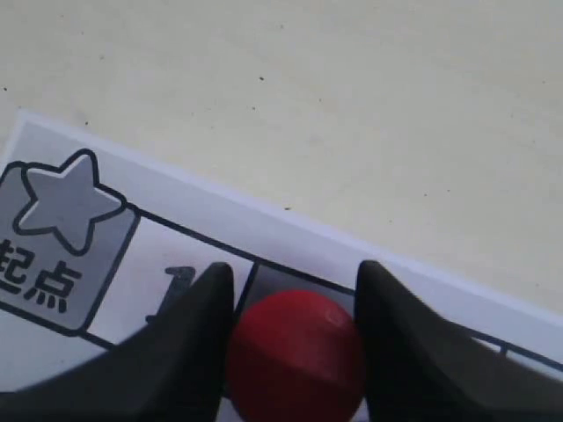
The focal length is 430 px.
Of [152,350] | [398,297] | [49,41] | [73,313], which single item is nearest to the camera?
[152,350]

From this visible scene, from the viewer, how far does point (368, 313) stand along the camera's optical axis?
0.342ft

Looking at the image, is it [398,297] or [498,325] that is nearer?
[398,297]

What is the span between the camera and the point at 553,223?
16.9cm

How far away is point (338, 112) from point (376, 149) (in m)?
0.02

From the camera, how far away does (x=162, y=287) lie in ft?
0.52

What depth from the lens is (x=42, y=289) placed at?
0.512 ft

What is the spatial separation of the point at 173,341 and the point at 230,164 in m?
0.10

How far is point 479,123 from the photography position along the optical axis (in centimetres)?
17.8

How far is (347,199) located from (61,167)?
4.33 inches

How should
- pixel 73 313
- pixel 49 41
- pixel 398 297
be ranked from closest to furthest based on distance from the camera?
pixel 398 297 → pixel 73 313 → pixel 49 41

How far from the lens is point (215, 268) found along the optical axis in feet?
0.37

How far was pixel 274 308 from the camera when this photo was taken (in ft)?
0.36

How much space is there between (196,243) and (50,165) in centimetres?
6.4

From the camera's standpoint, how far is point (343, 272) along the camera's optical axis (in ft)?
0.53

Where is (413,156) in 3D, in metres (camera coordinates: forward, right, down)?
(0.174, 0.053, -0.015)

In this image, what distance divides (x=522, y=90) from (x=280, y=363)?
0.15 m

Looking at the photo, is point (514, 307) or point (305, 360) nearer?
point (305, 360)

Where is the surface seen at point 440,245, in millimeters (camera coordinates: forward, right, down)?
(165, 61, 20)

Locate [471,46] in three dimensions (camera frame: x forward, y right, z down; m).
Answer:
(0.187, 0.082, -0.063)

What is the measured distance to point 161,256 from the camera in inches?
6.32

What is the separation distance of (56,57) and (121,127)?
1.61 inches

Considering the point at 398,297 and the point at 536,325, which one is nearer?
the point at 398,297
